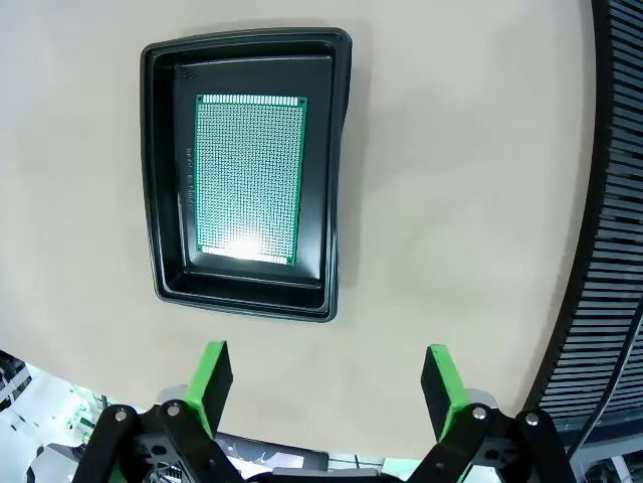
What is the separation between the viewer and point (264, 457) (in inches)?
20.94

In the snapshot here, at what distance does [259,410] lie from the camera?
1.091ft

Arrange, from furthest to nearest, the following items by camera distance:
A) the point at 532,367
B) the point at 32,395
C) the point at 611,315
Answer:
the point at 32,395 → the point at 532,367 → the point at 611,315

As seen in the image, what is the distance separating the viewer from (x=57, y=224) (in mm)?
292

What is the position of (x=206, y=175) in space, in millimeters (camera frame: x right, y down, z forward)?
(-84, -55, 250)

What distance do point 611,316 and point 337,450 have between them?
0.966 feet

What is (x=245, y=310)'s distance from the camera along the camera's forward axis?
0.252 m

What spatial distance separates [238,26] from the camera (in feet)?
0.682

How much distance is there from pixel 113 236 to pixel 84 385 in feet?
0.819

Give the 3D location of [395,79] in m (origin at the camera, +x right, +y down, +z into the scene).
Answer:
(0.048, -0.109, 0.208)

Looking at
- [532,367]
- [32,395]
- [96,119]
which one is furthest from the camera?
[32,395]

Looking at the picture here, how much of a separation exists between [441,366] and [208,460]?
0.268ft

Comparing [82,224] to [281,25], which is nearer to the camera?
[281,25]

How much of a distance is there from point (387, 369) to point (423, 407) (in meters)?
0.058

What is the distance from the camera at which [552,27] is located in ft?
0.568

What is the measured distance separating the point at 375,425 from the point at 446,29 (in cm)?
33.6

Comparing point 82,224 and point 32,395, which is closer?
point 82,224

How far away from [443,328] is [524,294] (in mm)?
71

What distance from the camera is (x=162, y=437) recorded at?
8.5 centimetres

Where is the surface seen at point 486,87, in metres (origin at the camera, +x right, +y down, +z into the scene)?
(0.108, -0.107, 0.199)

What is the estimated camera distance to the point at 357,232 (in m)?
0.250

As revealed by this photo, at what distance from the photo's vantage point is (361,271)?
26.1 cm

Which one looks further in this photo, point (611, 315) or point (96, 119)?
point (96, 119)
